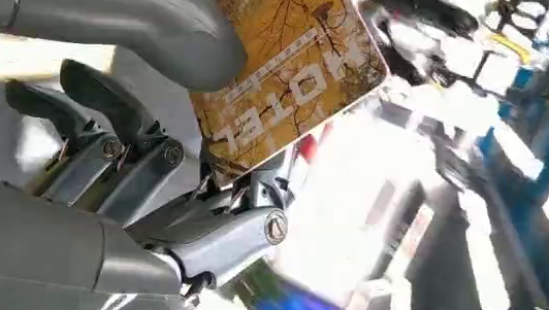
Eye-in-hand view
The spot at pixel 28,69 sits 1.8 ft from the camera.
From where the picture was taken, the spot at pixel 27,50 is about 1.7 ft away.
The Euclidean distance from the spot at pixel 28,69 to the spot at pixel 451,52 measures 5.8 ft.
